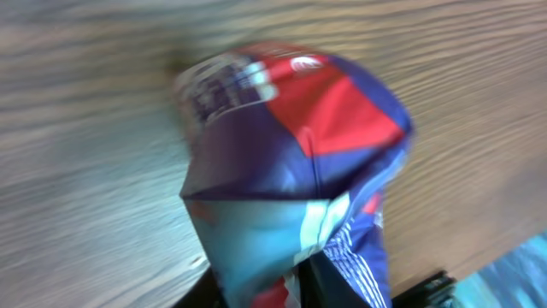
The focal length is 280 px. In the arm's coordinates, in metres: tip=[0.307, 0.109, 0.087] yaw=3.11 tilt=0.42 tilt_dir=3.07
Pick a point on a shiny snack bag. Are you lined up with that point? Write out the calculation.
Shiny snack bag: pixel (265, 172)
Spot straight below the gripper: (209, 148)
Error right in the image ≈ -0.001 m
Error up in the image ≈ 0.032 m (measured in the arm's xy plane; from this camera angle, the point appears below the landing spot)
Image right, in the arm's axes = (cos(yaw), sin(yaw)) = (cos(3.11), sin(3.11)) = (-1.000, 0.032)
Image up, in the arm's axes = (-sin(yaw), cos(yaw)) = (-0.032, -1.000)
Move = error right × image right + error up × image up = -0.001 × (-1.000, 0.032) + 0.032 × (-0.032, -1.000) = (0.000, -0.032) m
Target = tip + move = (0.307, 0.109) + (0.000, -0.032) = (0.307, 0.077) m
Distance to move = √(0.000² + (-0.032)²) = 0.032 m
Lined up (within 0.02 m)? 0.032 ≥ 0.02, so no
